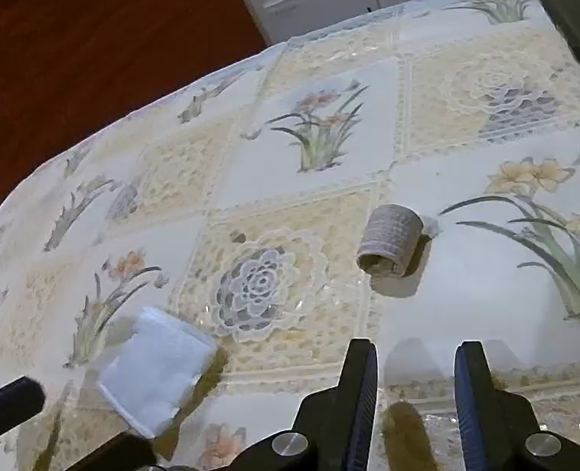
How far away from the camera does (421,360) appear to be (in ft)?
0.449

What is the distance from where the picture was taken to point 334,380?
148mm

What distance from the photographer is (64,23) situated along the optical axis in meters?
0.909

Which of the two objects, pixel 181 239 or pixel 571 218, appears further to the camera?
pixel 181 239

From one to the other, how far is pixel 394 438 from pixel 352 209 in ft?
0.327

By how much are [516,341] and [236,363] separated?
0.101m

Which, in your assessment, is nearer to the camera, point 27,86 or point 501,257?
point 501,257

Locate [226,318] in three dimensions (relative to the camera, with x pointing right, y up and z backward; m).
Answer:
(-0.027, -0.034, -0.192)

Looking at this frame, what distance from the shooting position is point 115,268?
268mm

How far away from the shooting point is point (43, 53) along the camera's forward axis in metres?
0.858

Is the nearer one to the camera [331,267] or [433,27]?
[331,267]

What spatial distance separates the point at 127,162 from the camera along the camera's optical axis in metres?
0.365

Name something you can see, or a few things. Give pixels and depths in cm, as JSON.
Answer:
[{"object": "little bandage roll", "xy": [388, 240], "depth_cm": 16.0}]

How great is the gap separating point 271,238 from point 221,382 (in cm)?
6.9

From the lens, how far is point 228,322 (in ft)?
0.624

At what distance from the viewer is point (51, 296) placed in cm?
29.3

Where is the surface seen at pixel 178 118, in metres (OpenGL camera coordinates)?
(-0.093, 0.092, -0.368)

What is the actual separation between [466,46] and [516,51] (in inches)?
1.32
